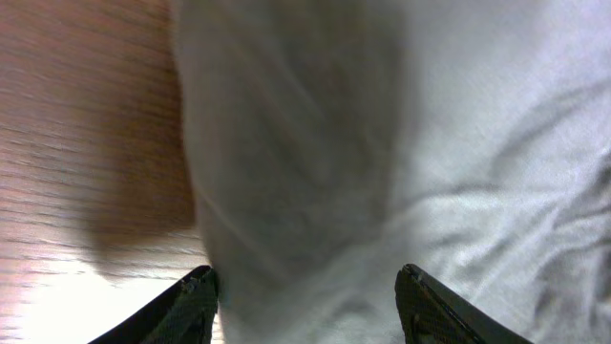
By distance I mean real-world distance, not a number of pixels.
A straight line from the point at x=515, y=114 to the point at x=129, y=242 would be 17.6 centimeters long.
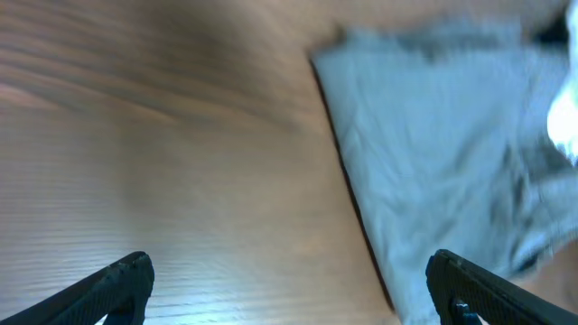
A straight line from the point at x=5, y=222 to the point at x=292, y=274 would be 20.0 centimeters long.
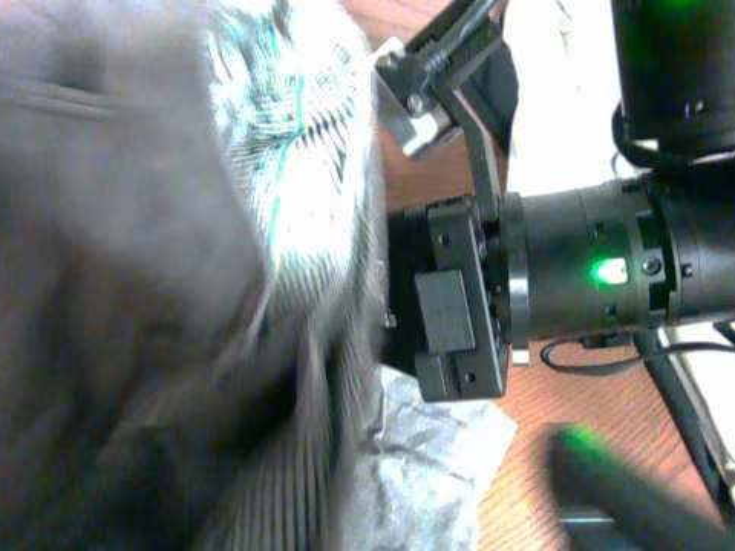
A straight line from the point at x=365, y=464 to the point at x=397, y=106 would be 14.0 centimeters long.
